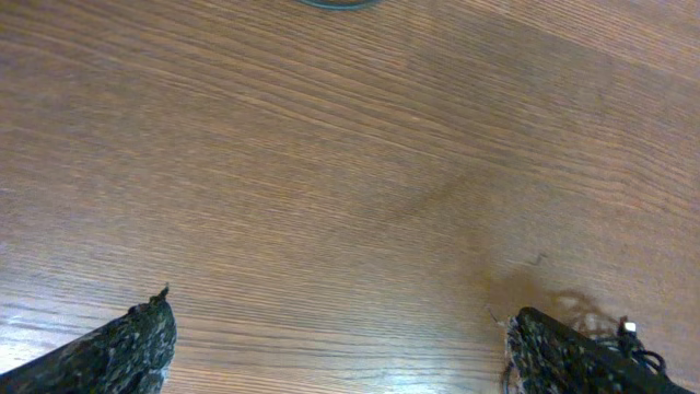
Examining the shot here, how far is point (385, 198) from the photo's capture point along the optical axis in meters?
0.245

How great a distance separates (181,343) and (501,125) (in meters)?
0.266

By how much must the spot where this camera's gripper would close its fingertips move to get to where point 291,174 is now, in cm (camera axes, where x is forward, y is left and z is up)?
(13.8, 3.8, 4.9)

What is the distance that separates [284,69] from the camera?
22.5 centimetres

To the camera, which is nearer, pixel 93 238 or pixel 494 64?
pixel 93 238

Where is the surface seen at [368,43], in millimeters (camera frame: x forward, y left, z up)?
(232, -11, 101)

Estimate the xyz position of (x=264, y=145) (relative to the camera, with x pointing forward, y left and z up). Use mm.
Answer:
(228, 56, 34)

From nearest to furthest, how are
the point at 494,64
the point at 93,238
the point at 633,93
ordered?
the point at 93,238 < the point at 494,64 < the point at 633,93

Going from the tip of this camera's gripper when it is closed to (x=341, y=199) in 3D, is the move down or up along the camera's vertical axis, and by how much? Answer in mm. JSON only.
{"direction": "up", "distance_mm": 32}

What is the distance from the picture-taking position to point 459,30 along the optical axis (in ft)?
0.793

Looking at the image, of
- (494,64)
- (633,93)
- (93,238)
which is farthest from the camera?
(633,93)

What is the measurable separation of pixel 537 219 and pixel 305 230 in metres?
0.173

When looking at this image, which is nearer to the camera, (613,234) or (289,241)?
(289,241)

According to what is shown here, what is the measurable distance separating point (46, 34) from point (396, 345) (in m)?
0.295

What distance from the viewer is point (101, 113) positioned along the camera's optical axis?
0.691 ft

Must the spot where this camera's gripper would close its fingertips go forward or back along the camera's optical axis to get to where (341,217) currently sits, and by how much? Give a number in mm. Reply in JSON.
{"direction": "forward", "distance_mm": 146}

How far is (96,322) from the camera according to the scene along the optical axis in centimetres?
22.2

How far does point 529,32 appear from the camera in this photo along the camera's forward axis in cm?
25.0

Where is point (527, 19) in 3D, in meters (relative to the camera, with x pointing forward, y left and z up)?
(0.249, -0.125, 0.126)

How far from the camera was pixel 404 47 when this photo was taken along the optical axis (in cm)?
23.7

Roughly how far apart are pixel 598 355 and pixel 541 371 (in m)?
0.019

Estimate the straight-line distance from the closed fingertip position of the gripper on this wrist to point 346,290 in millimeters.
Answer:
155

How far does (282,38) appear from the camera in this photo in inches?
8.80

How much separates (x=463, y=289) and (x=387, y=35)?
0.612ft

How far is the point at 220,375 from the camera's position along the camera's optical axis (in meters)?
0.239

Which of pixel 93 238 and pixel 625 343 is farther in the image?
pixel 625 343

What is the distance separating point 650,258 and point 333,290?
0.260 m
